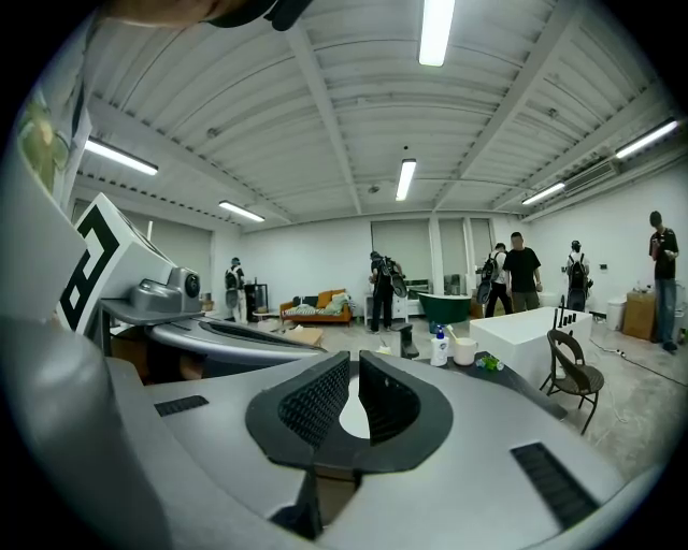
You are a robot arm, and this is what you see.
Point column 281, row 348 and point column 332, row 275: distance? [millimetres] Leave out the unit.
3859

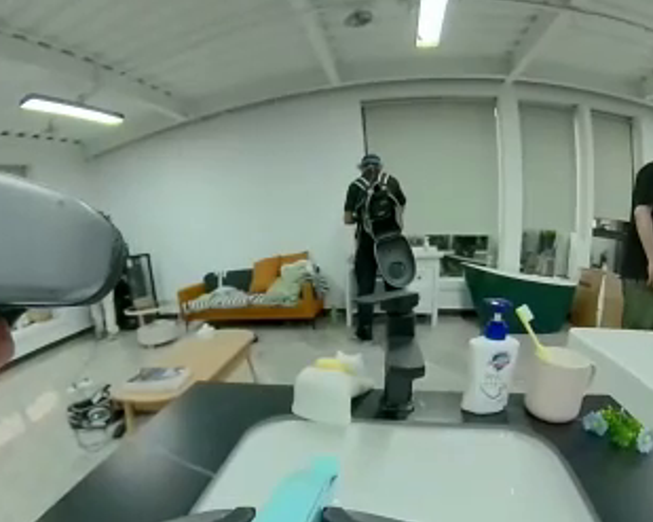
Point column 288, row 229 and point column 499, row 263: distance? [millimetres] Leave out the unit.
2414

